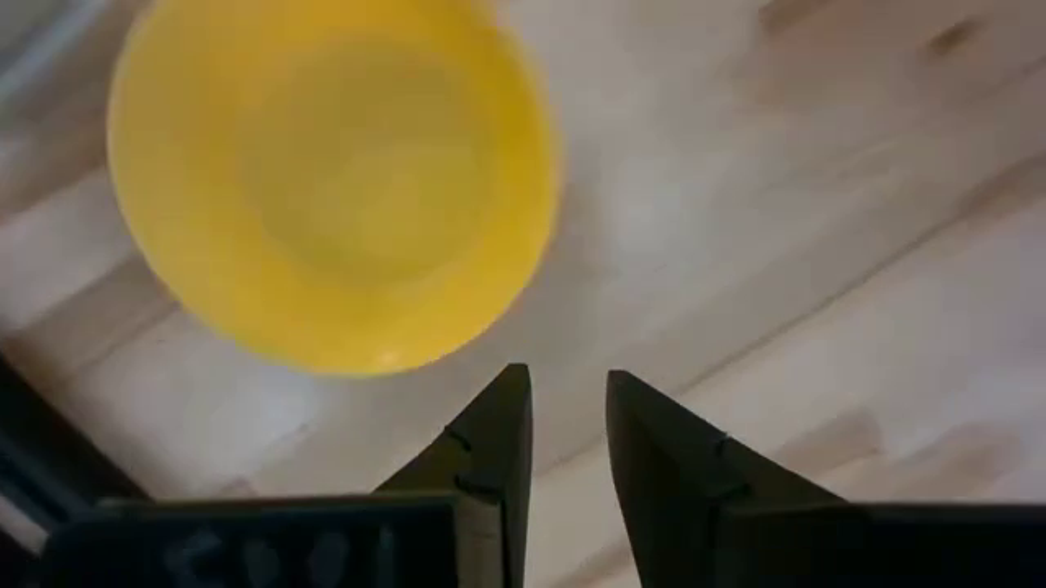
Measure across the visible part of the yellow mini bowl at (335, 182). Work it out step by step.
True size ≈ 12.1 cm
Edge pixels: (113, 187), (559, 187)
Apparent size = 559 - 113 = 446 px
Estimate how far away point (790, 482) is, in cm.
6.3
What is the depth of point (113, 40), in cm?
16.4
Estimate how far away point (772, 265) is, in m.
0.215
